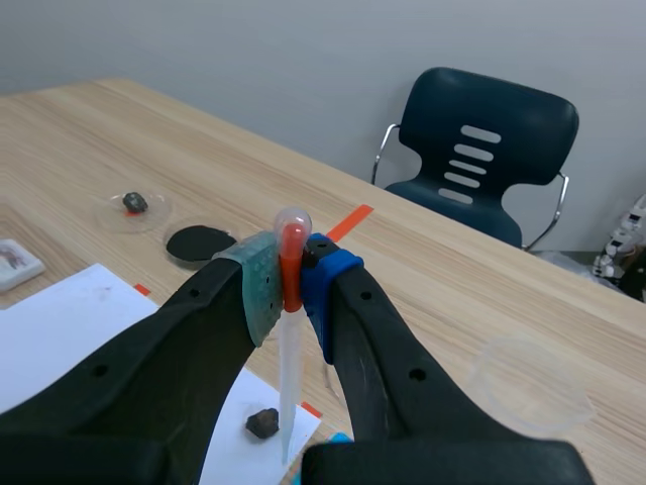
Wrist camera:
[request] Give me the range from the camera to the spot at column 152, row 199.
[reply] 54 cm
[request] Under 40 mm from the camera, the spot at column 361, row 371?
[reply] no
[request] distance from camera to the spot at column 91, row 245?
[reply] 45 cm
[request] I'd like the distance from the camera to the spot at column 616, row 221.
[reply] 158 cm
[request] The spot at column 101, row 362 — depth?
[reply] 6 cm
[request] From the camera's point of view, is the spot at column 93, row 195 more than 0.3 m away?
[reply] yes
